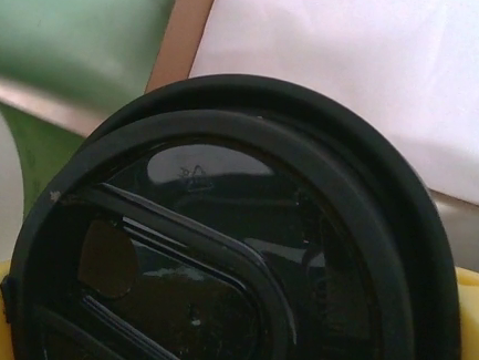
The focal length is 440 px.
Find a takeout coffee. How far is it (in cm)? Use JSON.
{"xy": [224, 227], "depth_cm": 8.0}
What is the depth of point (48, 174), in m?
0.134
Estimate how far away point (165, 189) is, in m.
0.083
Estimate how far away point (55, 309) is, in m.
0.085
